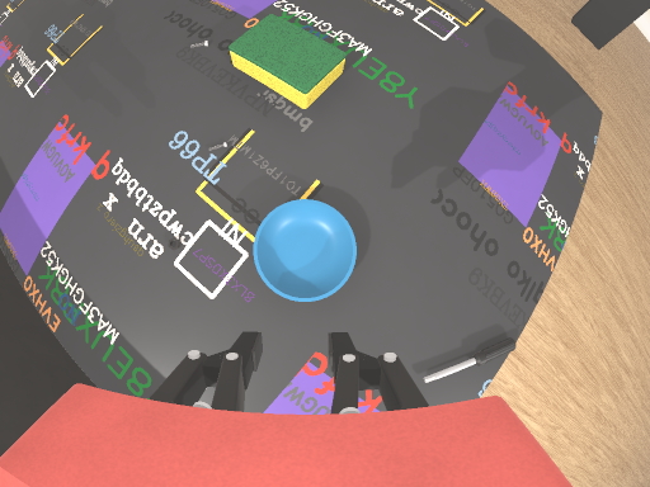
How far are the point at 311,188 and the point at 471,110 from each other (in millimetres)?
204

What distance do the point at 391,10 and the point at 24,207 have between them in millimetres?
510

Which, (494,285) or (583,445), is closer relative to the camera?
(494,285)

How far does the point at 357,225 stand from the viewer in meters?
0.270

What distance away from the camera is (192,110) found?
0.270 metres

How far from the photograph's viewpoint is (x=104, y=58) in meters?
0.270

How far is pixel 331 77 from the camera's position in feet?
0.896

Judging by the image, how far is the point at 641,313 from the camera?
1.070 m

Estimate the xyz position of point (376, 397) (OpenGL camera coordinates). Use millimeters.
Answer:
(46, -138, -252)

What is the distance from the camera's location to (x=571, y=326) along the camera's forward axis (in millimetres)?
1010

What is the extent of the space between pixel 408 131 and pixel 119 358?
358 millimetres

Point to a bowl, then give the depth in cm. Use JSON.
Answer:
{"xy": [305, 250], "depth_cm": 25.9}

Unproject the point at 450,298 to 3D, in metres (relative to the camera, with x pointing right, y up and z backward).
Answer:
(0.116, -0.051, -0.269)

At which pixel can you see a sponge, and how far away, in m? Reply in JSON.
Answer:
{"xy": [288, 60], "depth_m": 0.251}

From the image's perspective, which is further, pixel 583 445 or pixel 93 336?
pixel 583 445

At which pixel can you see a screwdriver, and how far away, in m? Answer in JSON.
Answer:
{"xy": [477, 358], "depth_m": 0.252}

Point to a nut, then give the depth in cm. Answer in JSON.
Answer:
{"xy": [172, 241], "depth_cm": 25.1}

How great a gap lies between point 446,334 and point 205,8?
1.519 ft

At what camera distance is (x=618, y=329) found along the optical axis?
40.89 inches

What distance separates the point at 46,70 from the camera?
0.262 meters

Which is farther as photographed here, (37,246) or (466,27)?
(466,27)
